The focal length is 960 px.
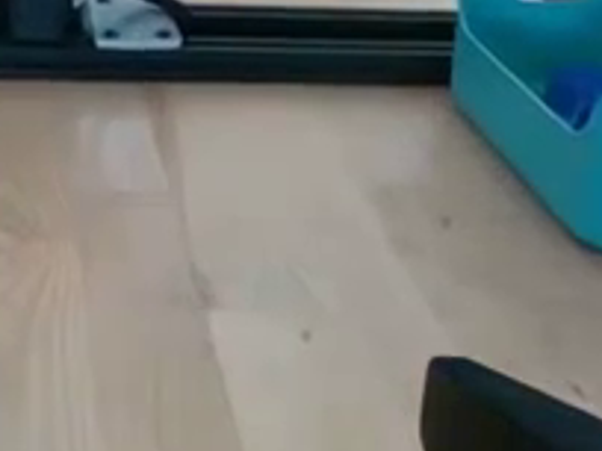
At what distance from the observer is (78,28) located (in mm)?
523

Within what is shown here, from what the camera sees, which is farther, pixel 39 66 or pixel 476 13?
pixel 476 13

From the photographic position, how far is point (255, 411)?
1.092 ft

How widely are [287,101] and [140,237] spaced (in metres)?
0.16

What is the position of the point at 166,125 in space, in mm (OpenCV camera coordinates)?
(-71, -52, 493)

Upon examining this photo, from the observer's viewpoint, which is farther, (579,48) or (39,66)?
(579,48)

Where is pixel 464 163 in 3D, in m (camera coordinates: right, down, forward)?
(0.078, -0.031, 0.508)

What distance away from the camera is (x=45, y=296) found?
36.2cm

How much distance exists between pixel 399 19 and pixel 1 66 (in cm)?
24.7

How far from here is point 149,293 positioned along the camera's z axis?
0.38 m

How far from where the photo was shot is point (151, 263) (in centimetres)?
39.3

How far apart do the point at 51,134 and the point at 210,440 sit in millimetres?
214

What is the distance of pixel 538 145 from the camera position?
472 mm

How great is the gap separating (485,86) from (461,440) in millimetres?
433

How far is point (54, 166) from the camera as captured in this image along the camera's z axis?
442 millimetres

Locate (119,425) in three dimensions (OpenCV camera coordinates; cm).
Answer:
(-6.1, 6.7, 31.4)

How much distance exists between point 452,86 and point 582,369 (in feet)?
0.70

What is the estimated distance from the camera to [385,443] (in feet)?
1.09

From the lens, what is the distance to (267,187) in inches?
18.06

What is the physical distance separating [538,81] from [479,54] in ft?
0.24
